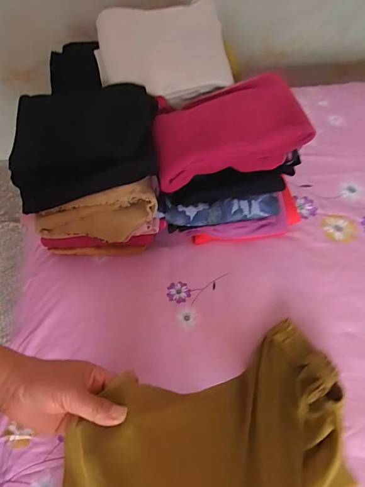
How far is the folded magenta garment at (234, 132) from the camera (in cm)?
66.3
